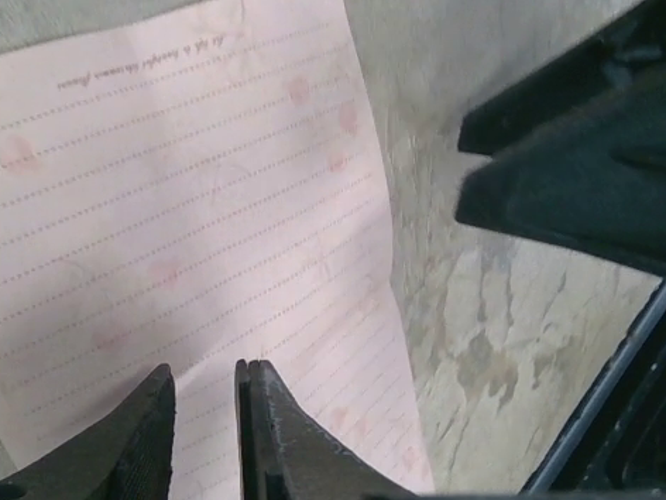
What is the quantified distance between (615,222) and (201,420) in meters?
0.122

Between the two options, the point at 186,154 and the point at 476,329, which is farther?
the point at 476,329

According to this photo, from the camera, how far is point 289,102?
187mm

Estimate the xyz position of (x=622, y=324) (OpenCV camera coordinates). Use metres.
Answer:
(0.159, 0.042, 0.359)

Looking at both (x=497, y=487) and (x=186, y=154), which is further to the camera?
(x=497, y=487)

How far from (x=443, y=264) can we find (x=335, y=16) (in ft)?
0.341

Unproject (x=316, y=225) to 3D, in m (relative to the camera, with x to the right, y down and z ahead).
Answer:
(-0.006, -0.008, 0.200)

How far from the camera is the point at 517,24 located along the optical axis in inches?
10.20

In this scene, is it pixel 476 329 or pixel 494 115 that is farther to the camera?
pixel 476 329

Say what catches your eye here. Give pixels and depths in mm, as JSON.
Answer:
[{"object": "letter", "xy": [162, 195], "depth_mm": 162}]

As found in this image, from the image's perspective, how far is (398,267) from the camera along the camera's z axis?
0.750ft

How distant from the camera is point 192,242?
16.9cm

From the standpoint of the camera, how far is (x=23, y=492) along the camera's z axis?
0.068m

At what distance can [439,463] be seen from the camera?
10.28 inches

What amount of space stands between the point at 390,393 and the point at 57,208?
0.470ft

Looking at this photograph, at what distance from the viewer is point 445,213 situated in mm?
244

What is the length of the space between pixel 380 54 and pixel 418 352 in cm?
11.2

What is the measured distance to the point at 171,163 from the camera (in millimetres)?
162
